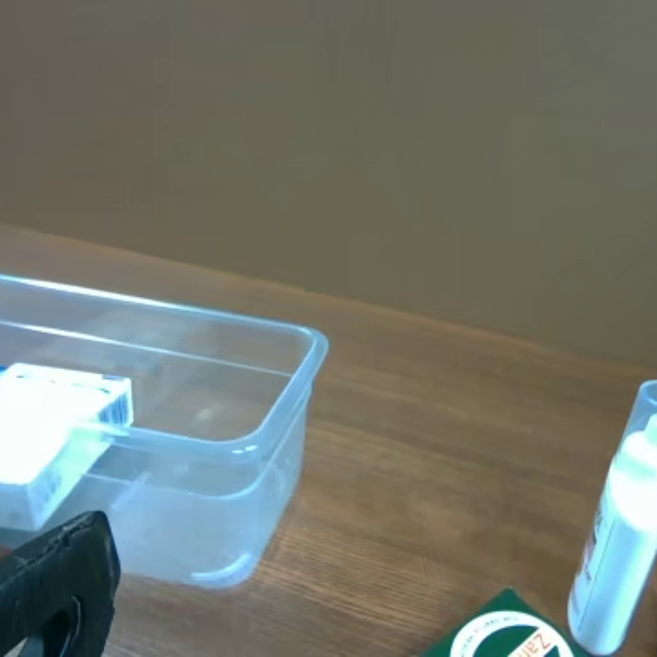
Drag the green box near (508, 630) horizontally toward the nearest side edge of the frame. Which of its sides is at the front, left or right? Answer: right
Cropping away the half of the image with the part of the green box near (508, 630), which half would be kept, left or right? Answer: left
